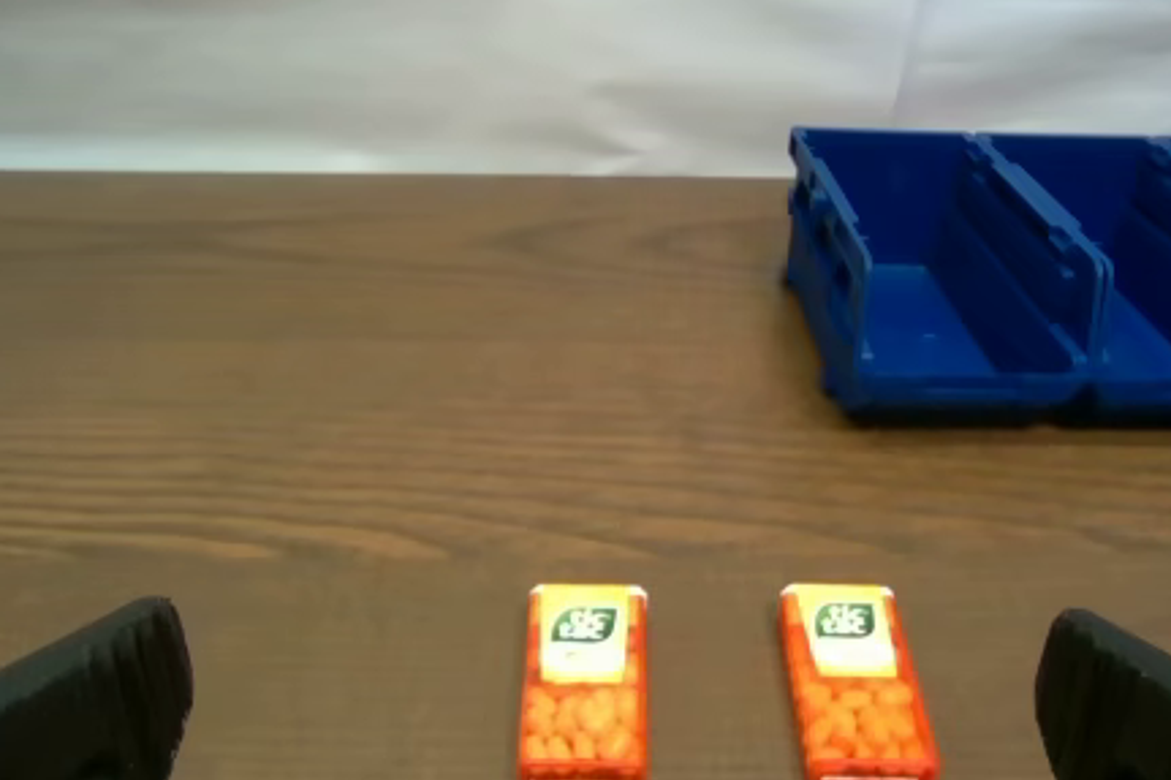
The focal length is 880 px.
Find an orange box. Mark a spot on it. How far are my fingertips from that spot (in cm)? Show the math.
Where the fingertips would meet: pixel (596, 662), depth ≈ 9.6 cm
Orange box: pixel (588, 678), depth ≈ 26.5 cm
Forward = object depth - fingertip depth = 26.5 - 9.6 = 16.9 cm
Right of the fingertips ≈ -0.2 cm
Down from the fingertips ≈ 6.7 cm
Total distance = √(forward² + right² + down²) = √(16.9² + (-0.2)² + 6.7²) = 18.2 cm
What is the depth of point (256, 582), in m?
0.307
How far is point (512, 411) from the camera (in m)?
0.391
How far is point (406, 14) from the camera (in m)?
0.549
